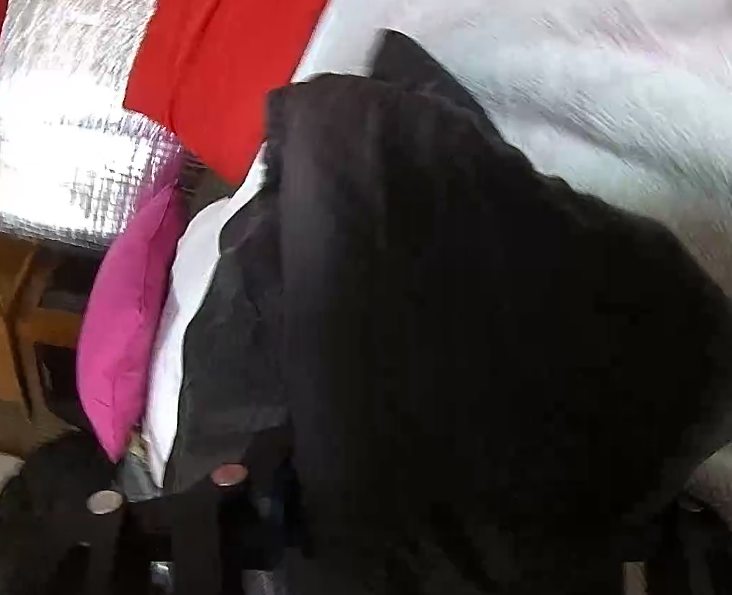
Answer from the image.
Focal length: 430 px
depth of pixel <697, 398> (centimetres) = 6.7
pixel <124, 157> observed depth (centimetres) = 79.5
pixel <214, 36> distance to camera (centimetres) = 55.3
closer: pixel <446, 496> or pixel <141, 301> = pixel <446, 496>
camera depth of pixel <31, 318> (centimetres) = 77.0
